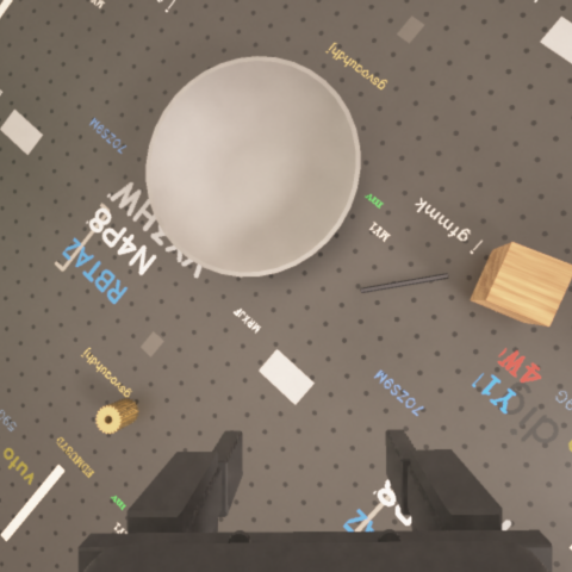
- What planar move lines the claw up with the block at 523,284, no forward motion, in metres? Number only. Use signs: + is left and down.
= [-0.122, -0.070]
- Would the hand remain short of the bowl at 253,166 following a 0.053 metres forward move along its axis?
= Yes.
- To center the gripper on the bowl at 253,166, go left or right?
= left
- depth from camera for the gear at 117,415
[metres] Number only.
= 0.276
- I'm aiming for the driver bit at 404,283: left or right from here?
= right
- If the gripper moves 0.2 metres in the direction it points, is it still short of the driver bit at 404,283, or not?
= No.
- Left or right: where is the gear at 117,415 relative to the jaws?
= left
